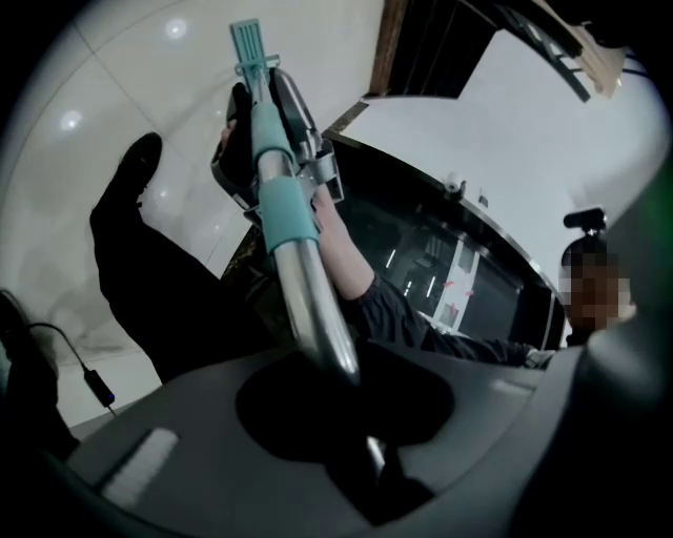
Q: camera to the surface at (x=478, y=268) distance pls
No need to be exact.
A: 84 cm
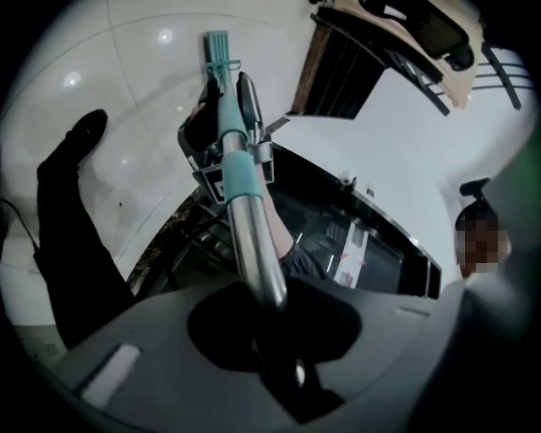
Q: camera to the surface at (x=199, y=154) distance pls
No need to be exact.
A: 19 cm
